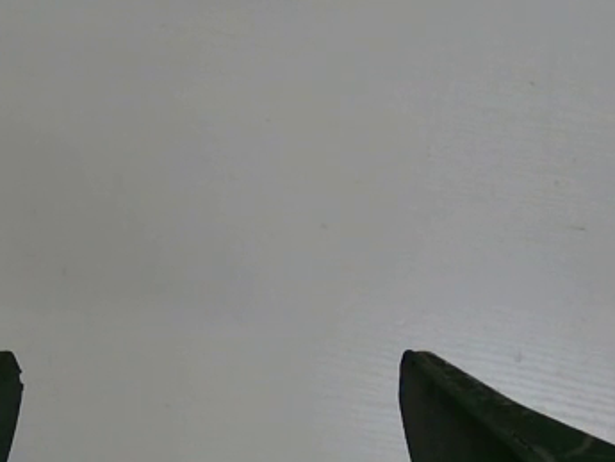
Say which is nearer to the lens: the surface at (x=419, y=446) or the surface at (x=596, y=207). The surface at (x=419, y=446)
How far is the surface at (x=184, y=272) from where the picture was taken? 40.4 centimetres
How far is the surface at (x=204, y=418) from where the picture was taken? 37.5 centimetres
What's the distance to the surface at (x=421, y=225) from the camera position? 42.7 centimetres
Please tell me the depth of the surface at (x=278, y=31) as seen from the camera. 46.8 centimetres
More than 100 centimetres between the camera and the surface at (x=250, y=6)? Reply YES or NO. NO
